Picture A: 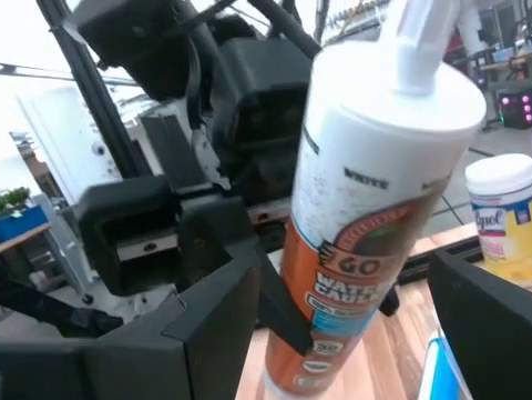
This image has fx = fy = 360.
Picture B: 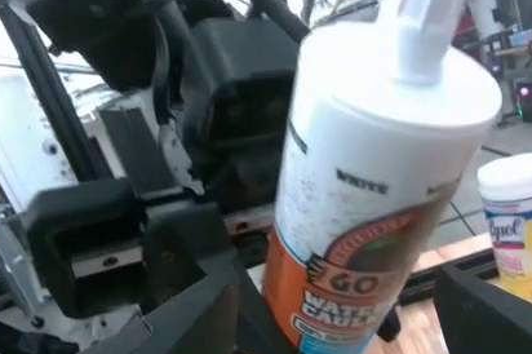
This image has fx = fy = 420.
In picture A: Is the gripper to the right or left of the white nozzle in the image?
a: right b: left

b

